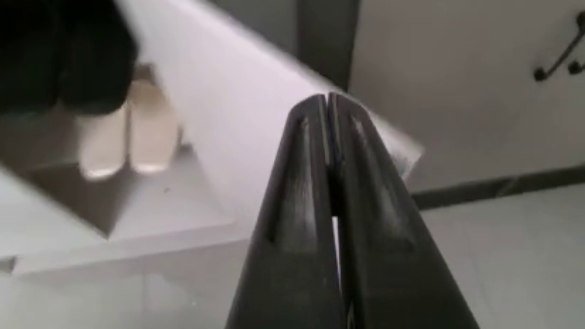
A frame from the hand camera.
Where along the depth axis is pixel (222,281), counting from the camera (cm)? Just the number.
110.2
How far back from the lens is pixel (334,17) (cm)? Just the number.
49.5
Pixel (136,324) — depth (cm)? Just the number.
107.9
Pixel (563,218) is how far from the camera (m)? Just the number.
1.138
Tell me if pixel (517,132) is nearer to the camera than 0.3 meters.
No.
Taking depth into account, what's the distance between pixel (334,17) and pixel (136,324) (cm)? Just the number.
88.0
